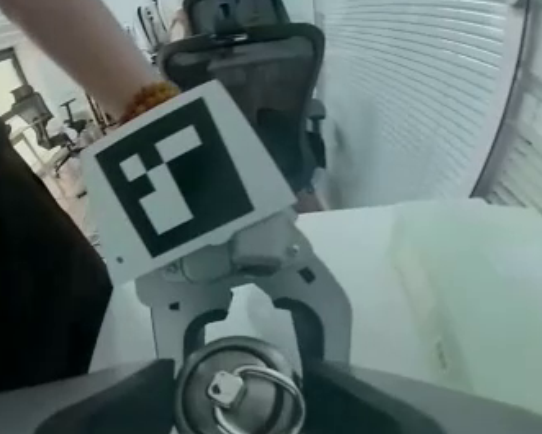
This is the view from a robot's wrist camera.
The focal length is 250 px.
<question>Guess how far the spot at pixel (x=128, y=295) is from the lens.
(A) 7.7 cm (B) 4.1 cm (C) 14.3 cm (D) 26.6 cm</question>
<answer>(D) 26.6 cm</answer>
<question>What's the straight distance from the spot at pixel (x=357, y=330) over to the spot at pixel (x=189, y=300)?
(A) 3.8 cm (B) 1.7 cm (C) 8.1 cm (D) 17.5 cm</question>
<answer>(D) 17.5 cm</answer>
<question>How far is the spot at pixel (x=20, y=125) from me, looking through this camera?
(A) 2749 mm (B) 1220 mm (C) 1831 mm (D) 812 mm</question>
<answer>(C) 1831 mm</answer>
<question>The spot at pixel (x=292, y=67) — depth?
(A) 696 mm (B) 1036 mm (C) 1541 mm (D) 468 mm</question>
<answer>(A) 696 mm</answer>
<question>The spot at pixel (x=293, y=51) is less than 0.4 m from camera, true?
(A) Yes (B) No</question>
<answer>(B) No</answer>
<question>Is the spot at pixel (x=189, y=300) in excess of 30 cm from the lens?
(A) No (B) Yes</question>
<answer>(A) No</answer>
